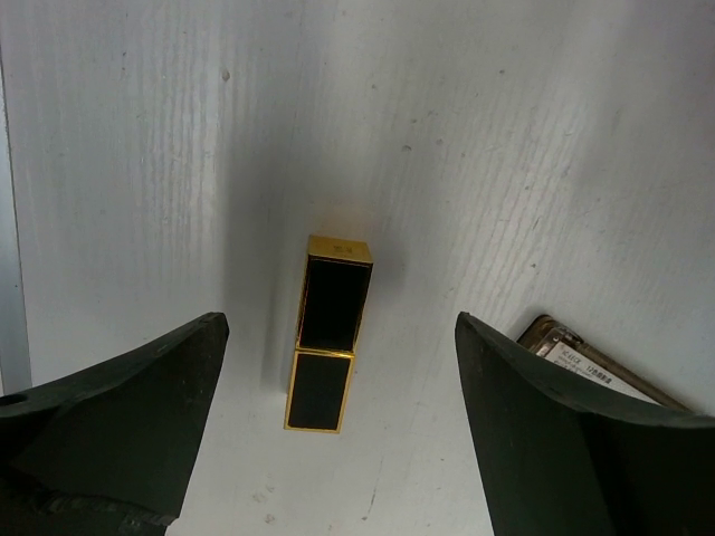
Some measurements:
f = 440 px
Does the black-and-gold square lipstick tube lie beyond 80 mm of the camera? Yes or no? Yes
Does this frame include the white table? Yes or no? Yes
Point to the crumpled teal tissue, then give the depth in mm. Not in the image
